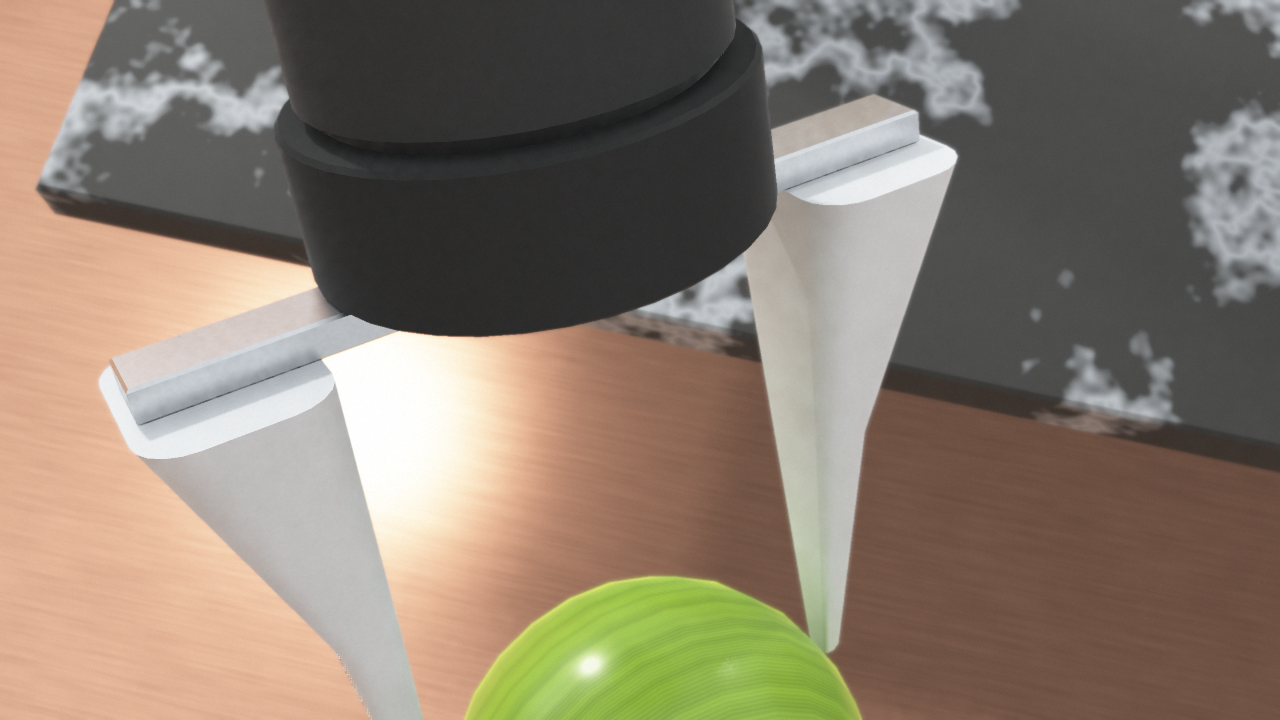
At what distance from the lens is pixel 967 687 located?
1.189 metres

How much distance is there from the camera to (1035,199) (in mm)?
669

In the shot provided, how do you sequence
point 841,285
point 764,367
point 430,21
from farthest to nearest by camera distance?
point 764,367 → point 841,285 → point 430,21

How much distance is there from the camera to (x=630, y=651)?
0.265 metres

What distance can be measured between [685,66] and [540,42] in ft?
0.074

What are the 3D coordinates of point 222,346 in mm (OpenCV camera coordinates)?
(-59, -2, 216)

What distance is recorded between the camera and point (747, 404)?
127.5cm

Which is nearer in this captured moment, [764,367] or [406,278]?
[406,278]

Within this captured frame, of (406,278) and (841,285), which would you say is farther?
(841,285)

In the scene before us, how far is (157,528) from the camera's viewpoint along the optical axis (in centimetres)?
124.1

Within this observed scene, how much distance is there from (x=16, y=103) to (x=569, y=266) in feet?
4.361

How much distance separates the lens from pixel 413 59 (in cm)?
19.1

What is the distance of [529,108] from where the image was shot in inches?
7.62

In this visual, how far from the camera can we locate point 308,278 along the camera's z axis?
52.00 inches

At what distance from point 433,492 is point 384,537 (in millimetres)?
54

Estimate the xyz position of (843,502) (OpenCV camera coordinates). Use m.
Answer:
(0.037, 0.026, 0.280)

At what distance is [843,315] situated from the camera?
0.835ft

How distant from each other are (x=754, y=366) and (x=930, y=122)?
0.615m

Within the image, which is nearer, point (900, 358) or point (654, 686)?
point (654, 686)

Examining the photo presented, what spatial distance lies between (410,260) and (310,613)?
2.41 inches

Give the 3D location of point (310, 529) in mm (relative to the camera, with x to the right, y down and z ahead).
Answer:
(-48, 25, 220)

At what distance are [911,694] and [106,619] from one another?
0.640 metres

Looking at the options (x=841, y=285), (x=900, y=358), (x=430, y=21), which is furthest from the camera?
(x=900, y=358)
